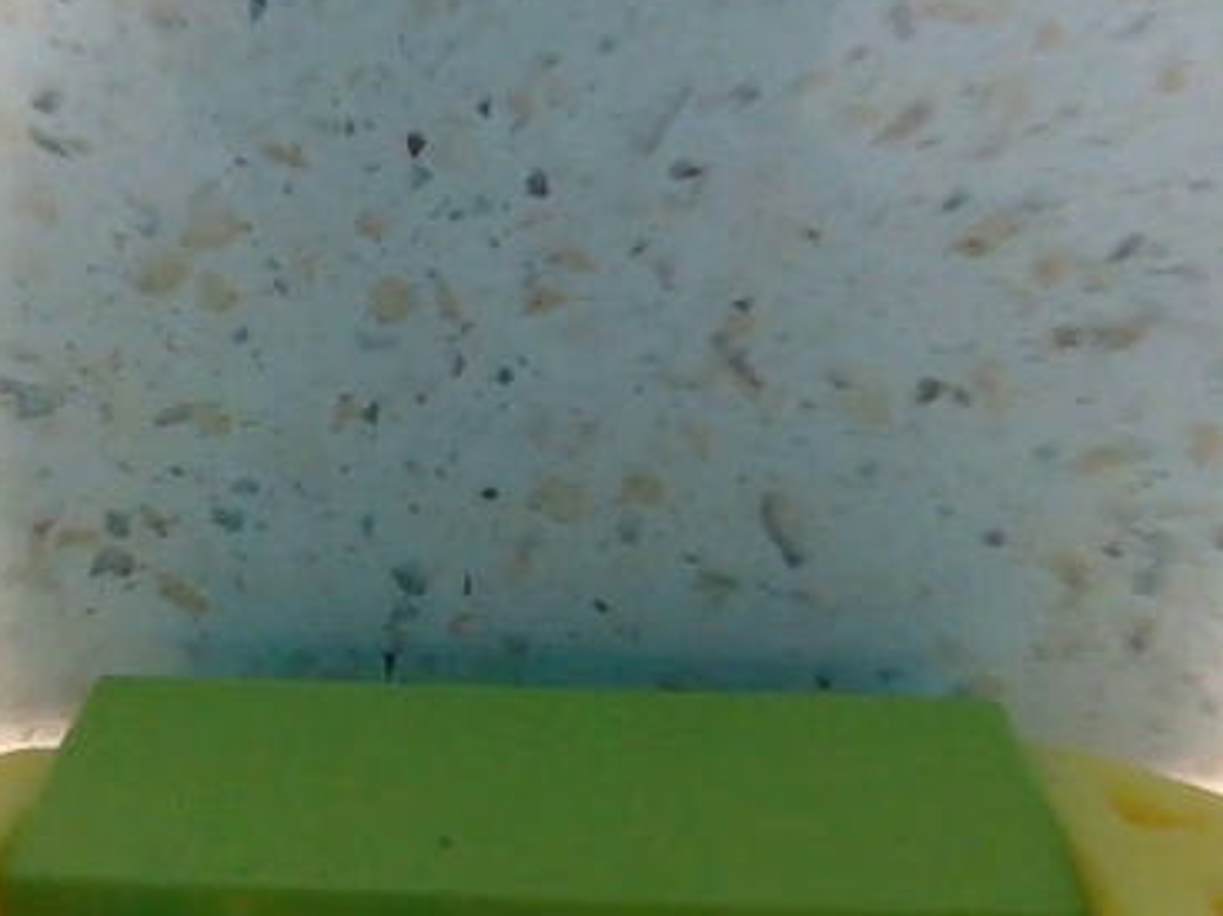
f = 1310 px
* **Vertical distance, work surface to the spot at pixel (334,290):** 0 cm
